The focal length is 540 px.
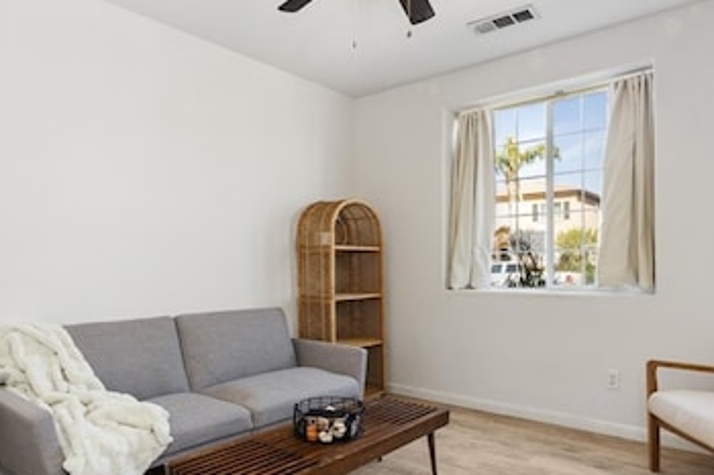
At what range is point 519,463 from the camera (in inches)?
120

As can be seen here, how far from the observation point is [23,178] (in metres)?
2.89

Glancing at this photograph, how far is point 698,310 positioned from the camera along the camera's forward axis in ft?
10.8

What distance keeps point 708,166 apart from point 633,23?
3.39 ft

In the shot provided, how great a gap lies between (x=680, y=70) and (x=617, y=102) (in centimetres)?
41

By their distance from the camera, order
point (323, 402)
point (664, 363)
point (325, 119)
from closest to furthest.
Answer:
point (323, 402) < point (664, 363) < point (325, 119)

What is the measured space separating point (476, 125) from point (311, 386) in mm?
2471

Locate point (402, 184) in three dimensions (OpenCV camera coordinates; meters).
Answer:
(0.39, -0.44, 4.73)

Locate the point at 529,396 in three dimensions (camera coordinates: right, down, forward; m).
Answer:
(1.25, 1.17, 3.91)

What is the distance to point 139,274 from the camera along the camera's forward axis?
3394mm

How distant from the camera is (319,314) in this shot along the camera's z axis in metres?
4.25

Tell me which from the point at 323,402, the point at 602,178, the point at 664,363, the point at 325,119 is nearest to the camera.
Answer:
the point at 323,402

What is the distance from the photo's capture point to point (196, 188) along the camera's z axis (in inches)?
148

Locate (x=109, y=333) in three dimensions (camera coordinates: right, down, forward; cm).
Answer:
(-141, 55, 302)

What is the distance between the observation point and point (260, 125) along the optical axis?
13.9ft

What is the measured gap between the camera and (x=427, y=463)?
304 cm

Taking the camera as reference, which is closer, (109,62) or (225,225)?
(109,62)

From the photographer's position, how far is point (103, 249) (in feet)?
10.5

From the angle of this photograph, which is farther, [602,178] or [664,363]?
[602,178]

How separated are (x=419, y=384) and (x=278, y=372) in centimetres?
143

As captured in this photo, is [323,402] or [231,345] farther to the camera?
[231,345]

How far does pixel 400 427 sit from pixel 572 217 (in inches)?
88.0

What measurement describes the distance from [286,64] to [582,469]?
3461 millimetres
